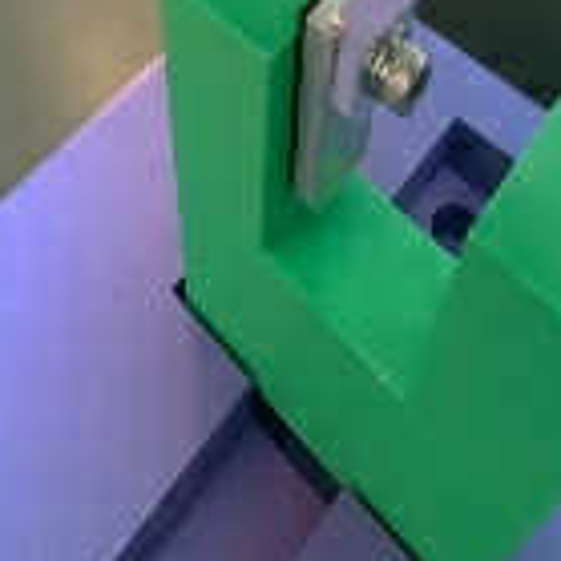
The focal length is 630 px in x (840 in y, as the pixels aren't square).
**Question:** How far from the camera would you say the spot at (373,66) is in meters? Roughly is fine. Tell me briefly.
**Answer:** Estimated at 0.11 meters.

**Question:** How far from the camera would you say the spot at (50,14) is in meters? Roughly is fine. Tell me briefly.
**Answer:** Estimated at 0.32 meters.

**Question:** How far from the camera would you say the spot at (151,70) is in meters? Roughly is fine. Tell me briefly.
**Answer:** Estimated at 0.23 meters.

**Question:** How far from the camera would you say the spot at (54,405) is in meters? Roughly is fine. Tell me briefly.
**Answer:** Estimated at 0.18 meters.

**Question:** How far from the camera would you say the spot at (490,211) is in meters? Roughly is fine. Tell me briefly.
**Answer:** Estimated at 0.10 meters.

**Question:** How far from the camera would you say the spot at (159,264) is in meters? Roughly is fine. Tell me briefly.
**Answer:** Estimated at 0.20 meters.

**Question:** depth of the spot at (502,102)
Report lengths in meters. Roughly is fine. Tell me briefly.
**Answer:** Around 0.23 meters.

